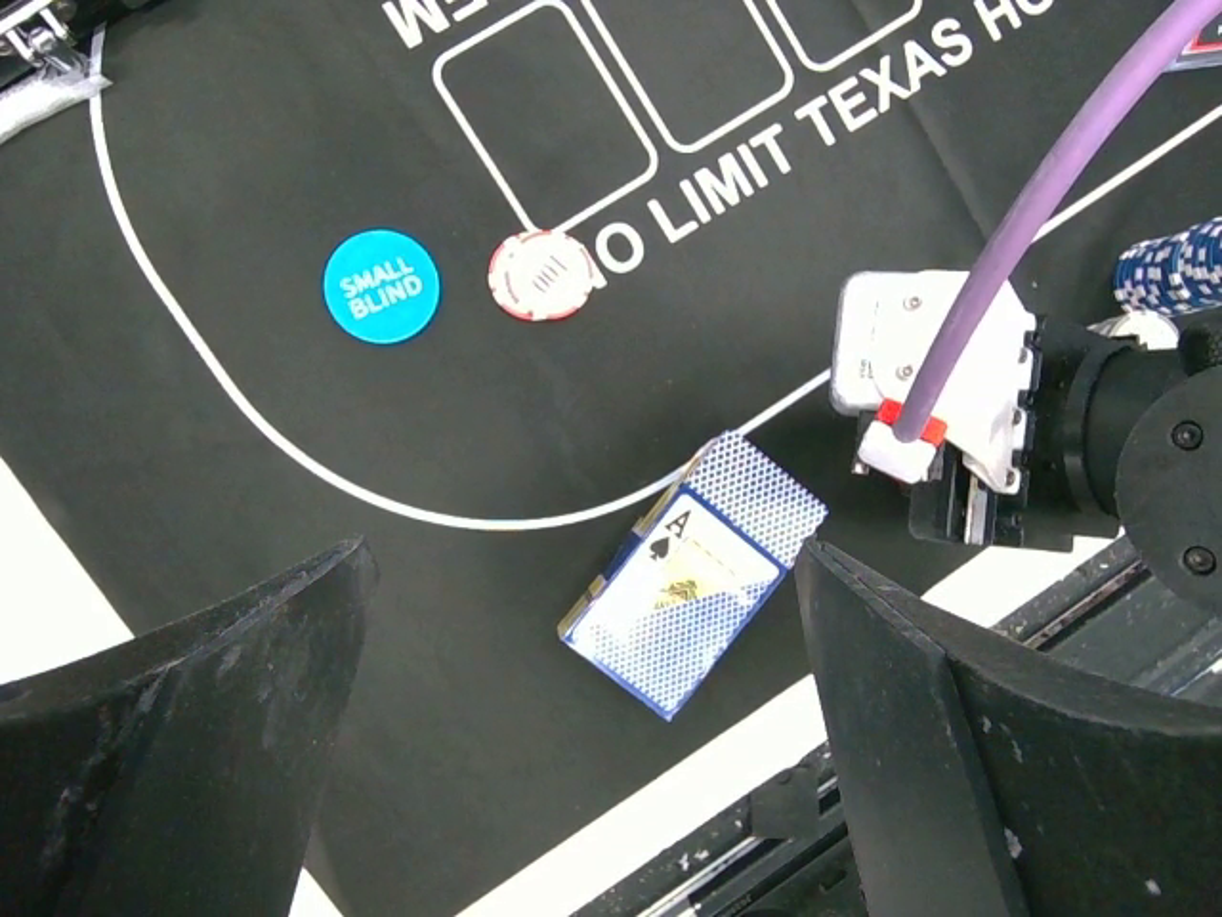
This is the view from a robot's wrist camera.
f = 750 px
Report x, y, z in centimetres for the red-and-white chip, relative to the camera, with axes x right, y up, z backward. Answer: (-3.2, 8.7, -34.1)
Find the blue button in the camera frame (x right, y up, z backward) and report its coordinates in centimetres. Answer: (-10.6, 8.5, -33.4)
